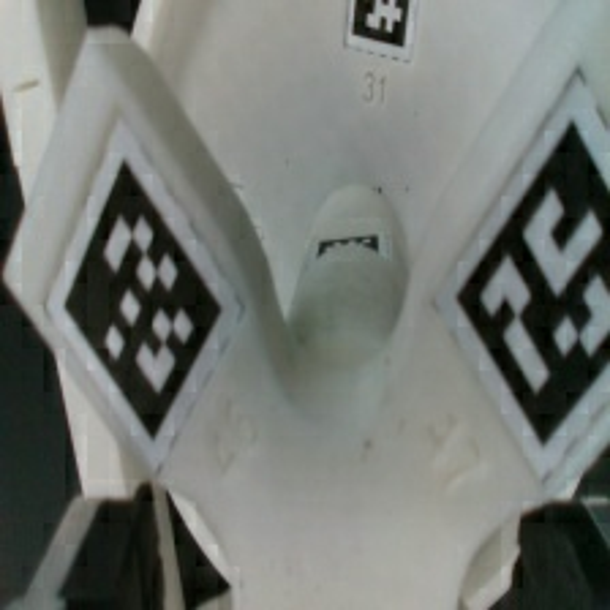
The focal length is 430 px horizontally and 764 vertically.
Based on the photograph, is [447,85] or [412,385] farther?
[447,85]

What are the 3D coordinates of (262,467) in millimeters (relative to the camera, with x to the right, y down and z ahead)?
(-8, 17, 77)

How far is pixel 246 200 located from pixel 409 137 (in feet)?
0.23

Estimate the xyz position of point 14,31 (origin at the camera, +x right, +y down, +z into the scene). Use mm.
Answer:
(-110, -57, 160)

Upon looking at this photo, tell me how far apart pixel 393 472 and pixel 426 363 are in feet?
0.04

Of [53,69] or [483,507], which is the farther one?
[53,69]

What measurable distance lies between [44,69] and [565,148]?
0.18 m

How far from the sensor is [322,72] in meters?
0.17

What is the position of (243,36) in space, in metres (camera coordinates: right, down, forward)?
(-0.026, -0.059, 0.170)

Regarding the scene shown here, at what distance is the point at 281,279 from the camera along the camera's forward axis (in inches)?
7.38

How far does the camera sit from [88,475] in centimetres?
18.8

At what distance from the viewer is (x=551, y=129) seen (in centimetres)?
6.0

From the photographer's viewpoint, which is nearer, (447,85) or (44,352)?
(447,85)

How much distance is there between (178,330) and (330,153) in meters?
0.12

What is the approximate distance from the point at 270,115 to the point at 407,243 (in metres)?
0.06

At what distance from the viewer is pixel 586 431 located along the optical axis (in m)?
0.07

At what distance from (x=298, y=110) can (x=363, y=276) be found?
0.242 feet

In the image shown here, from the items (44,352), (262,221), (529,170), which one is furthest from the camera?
(44,352)

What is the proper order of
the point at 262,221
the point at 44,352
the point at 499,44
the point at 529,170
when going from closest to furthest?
the point at 529,170 < the point at 499,44 < the point at 262,221 < the point at 44,352

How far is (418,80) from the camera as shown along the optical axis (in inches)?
6.58

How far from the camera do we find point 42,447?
0.22 metres

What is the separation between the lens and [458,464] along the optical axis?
0.222 ft

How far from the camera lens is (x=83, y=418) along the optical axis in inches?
7.27
